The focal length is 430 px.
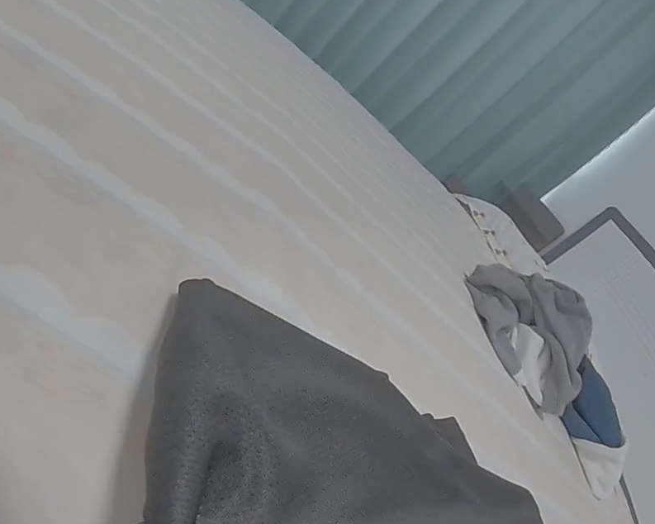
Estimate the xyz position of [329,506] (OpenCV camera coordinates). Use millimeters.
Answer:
(5, 81, 135)

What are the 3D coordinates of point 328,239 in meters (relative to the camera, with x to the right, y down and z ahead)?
(0.001, -0.016, 0.314)

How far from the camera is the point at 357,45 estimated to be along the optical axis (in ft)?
4.830

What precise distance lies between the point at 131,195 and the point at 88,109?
5.9cm

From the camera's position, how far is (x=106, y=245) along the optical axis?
0.144 m

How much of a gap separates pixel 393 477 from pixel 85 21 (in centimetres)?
33.4

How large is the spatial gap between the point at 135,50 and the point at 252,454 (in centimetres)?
28.9

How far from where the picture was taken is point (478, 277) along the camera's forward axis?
66.7cm

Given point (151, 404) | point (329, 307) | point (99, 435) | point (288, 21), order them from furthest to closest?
point (288, 21) > point (329, 307) > point (151, 404) > point (99, 435)

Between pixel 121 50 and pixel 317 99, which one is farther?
pixel 317 99

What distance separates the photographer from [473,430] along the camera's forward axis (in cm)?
33.1

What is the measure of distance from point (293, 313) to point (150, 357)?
95mm

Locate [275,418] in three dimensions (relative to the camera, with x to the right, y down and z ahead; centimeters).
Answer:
(-1.6, 5.3, 14.2)

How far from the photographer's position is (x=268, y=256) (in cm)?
23.0

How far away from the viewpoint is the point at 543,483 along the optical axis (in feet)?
1.428

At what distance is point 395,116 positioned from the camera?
1655 mm

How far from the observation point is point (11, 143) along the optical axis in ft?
0.437

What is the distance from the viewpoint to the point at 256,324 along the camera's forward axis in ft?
0.539

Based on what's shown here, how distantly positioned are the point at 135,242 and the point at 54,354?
65 mm

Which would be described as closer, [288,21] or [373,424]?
[373,424]

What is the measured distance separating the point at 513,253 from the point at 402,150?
42.9 centimetres

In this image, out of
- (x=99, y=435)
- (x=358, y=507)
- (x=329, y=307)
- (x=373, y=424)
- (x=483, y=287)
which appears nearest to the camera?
(x=99, y=435)

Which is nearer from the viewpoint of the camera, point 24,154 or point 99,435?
point 99,435
